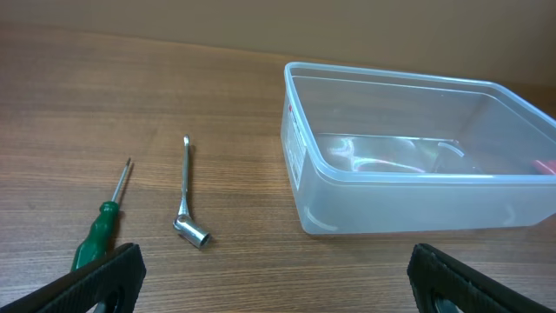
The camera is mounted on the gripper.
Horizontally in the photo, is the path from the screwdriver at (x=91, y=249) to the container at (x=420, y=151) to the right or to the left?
Right

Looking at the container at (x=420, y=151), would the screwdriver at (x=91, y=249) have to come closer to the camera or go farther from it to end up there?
Farther

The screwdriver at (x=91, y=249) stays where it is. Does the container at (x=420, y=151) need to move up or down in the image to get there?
Down

